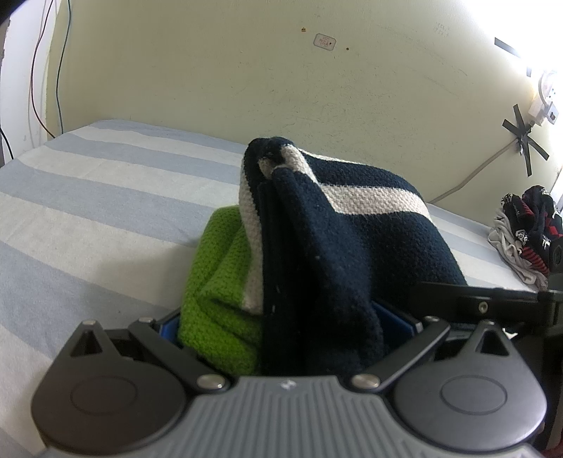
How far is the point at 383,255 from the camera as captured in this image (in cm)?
13.2

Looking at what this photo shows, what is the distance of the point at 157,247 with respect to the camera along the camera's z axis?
0.202m

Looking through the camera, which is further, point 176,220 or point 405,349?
point 176,220

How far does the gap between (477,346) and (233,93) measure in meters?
0.526

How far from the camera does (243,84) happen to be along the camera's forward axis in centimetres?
43.3

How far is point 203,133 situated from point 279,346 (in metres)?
0.503

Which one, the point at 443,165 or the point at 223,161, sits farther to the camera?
the point at 443,165

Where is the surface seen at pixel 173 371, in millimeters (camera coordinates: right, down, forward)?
(-33, 37, 63)

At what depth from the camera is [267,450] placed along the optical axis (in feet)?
0.125

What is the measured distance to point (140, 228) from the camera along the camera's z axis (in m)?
0.212

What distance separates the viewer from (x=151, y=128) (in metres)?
0.433

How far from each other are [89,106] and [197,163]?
1.337 ft

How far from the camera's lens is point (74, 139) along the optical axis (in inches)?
12.57

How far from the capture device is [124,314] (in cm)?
14.3

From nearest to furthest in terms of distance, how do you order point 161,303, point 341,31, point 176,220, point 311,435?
1. point 311,435
2. point 161,303
3. point 176,220
4. point 341,31

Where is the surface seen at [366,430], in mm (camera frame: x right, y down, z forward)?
(17, 40, 43)

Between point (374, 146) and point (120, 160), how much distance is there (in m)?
0.472
